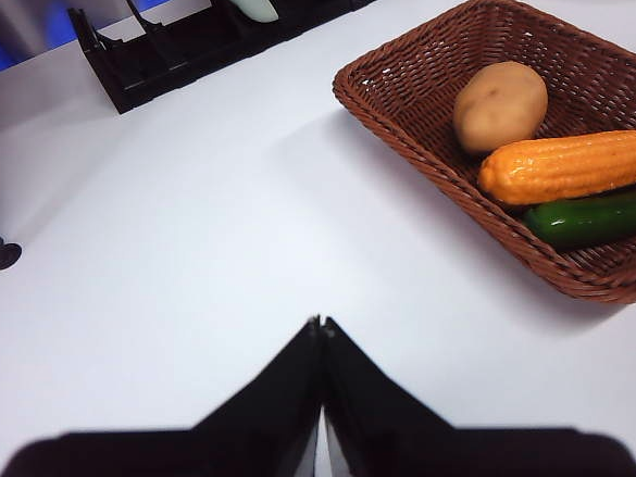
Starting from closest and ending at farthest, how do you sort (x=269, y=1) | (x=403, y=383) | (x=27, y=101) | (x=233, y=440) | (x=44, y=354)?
(x=233, y=440)
(x=403, y=383)
(x=44, y=354)
(x=269, y=1)
(x=27, y=101)

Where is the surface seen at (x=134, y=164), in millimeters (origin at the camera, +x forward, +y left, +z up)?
(498, 184, 74)

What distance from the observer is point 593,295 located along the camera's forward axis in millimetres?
271

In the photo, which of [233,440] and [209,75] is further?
[209,75]

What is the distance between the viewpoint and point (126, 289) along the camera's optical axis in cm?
40.3

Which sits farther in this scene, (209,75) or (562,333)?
(209,75)

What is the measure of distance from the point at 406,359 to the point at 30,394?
0.269 m

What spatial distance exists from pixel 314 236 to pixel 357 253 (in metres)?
0.040

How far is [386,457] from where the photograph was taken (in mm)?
61

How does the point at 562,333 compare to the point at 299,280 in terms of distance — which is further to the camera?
the point at 299,280

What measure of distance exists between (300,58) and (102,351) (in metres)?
0.374

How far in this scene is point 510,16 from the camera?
44.4cm

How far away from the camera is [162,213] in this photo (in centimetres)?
44.8

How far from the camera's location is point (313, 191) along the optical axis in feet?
1.419

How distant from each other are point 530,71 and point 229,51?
33.9 centimetres

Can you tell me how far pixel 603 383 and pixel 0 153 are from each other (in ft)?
1.991

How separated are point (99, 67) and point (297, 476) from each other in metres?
0.532

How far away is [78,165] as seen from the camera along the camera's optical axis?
512 mm

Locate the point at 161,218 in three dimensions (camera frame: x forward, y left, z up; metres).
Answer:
(0.445, 0.140, 0.018)

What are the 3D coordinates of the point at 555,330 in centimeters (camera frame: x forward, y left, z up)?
(32.1, -15.4, -6.0)

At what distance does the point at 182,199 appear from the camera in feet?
1.493

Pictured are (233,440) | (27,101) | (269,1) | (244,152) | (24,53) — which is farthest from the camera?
(24,53)

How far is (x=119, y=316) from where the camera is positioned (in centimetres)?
38.8
